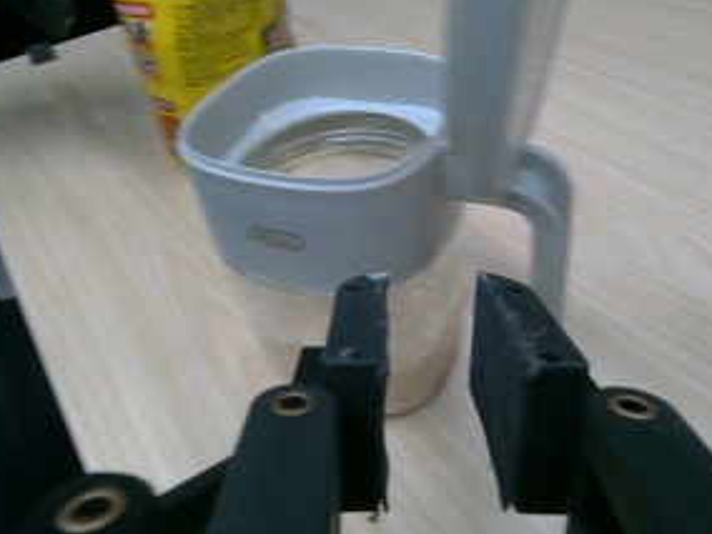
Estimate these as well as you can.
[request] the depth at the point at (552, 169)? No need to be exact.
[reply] 149mm.
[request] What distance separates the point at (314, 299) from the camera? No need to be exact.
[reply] 157mm.
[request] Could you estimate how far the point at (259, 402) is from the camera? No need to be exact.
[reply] 70mm.
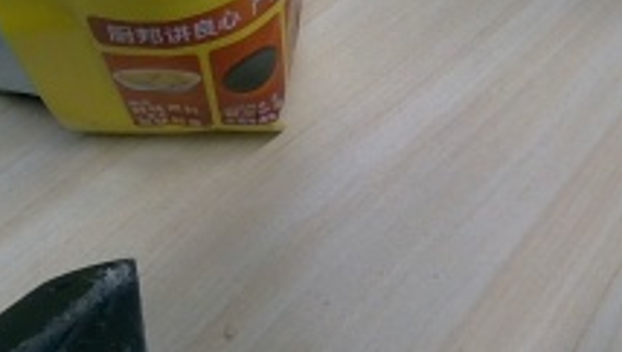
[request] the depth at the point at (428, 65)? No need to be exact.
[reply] 172mm.
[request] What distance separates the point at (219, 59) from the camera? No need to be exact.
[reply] 122mm.
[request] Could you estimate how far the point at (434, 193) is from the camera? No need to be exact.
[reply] 147mm.
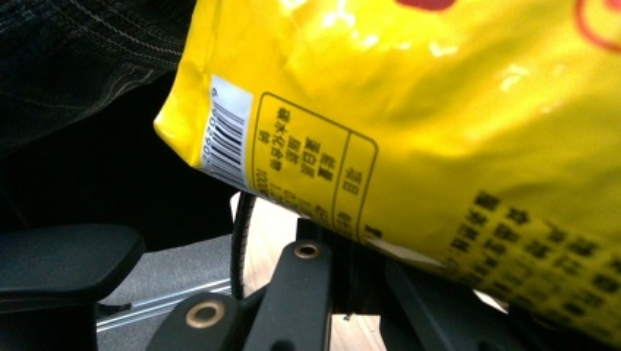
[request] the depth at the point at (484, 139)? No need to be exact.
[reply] 48mm.
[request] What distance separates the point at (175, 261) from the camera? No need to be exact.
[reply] 1340mm.
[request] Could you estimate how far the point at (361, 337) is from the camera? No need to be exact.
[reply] 226mm.
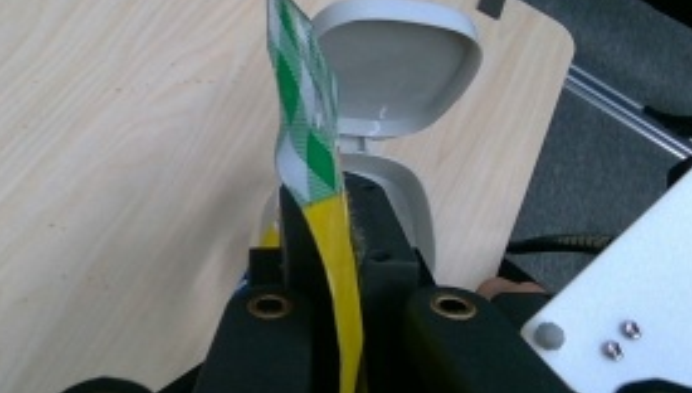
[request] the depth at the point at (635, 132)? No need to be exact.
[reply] 1447mm.
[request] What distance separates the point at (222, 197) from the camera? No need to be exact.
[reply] 343mm.
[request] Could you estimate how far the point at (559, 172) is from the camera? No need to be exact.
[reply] 1321mm.
